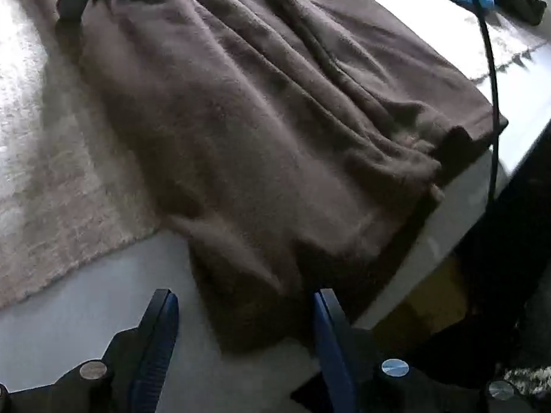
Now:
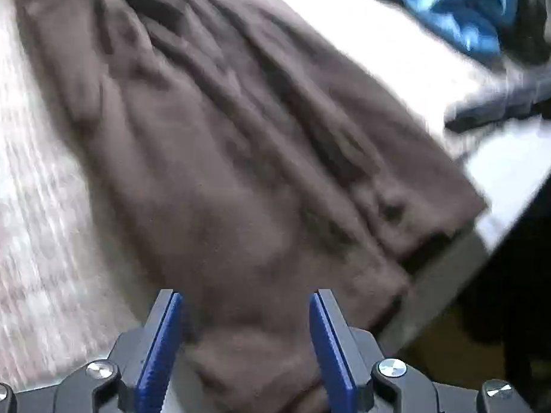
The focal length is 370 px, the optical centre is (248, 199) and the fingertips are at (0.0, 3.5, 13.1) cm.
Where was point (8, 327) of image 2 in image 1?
out of view
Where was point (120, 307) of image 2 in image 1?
[105, 212]
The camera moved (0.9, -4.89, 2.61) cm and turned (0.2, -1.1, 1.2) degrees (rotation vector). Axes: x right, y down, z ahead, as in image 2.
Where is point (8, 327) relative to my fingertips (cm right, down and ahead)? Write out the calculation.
Match in image 1: out of view, so can't triangulate
Estimated depth: about 16.3 cm
Right of the camera: about -13.2 cm
Down from the camera: about 7.0 cm
Offset = (right, down, depth) - fingertips = (-13.2, 7.0, 16.3) - (0.0, 3.5, 13.1) = (-13.2, 3.5, 3.2) cm
Between the fingers? no
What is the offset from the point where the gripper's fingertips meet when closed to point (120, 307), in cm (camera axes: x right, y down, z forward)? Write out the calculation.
Match in image 1: (105, 212)
Lens distortion: too large to triangulate
Estimated depth: about 17.7 cm
Right of the camera: about -6.6 cm
Down from the camera: about 5.6 cm
Offset = (right, down, depth) - fingertips = (-6.6, 5.6, 17.7) - (0.0, 3.5, 13.1) = (-6.6, 2.1, 4.6) cm
Between the fingers? no
